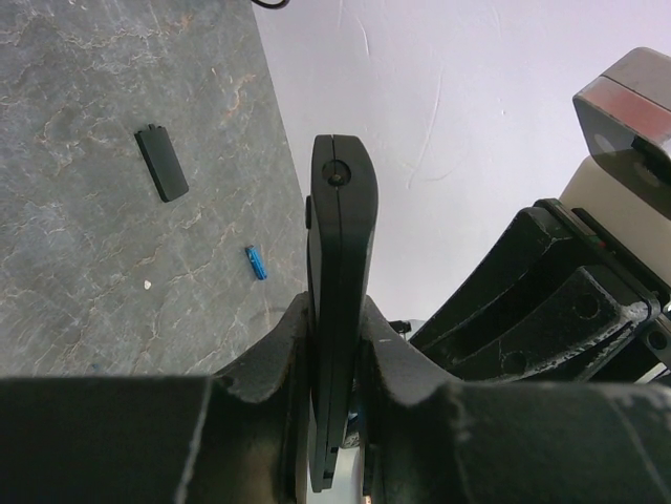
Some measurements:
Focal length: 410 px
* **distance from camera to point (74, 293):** 9.0 inches.
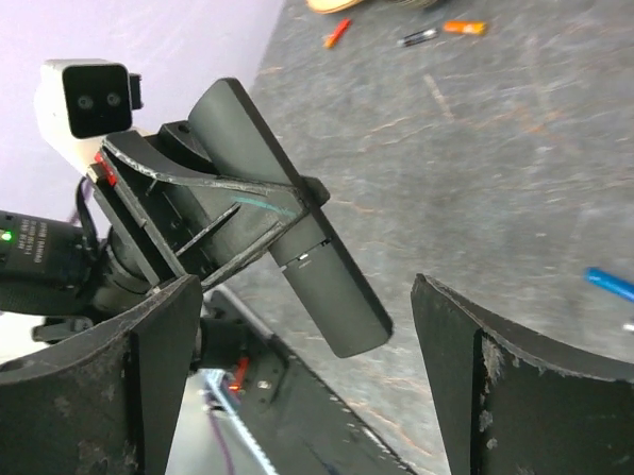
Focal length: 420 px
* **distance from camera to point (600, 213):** 11.4 inches.
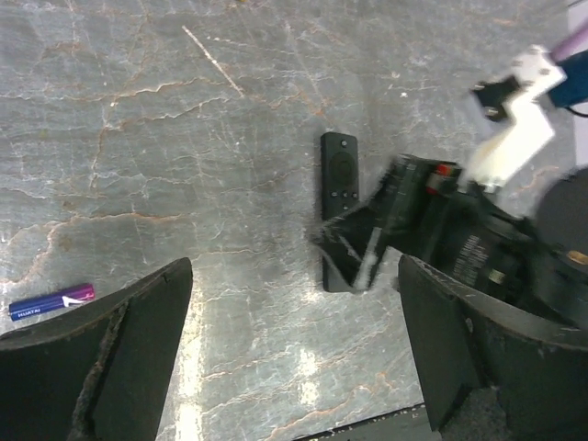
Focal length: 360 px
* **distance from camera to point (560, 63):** 24.8 inches.
